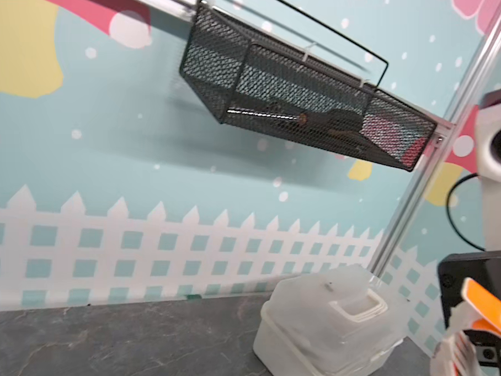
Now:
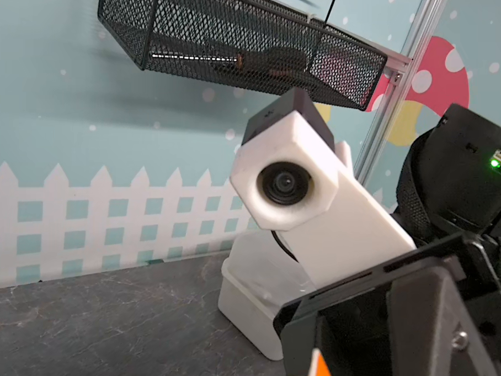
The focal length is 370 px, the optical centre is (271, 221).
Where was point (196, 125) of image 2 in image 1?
[247, 170]
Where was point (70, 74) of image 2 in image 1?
[146, 118]
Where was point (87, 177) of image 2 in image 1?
[145, 211]
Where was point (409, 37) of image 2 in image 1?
[452, 104]
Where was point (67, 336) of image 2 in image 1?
[111, 362]
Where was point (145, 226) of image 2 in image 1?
[189, 261]
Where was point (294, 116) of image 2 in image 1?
moved
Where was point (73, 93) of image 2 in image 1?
[145, 135]
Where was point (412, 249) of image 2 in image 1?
moved
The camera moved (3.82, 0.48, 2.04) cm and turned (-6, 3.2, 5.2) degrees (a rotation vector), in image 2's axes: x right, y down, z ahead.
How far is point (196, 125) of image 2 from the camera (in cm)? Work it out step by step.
In image 1: (247, 170)
Lens distortion: small, but non-square pixels can throw off triangulation
Estimated depth ≈ 64.0 cm
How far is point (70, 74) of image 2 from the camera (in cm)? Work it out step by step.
In image 1: (146, 118)
Lens distortion: small, but non-square pixels can throw off triangulation
Estimated depth ≈ 47.3 cm
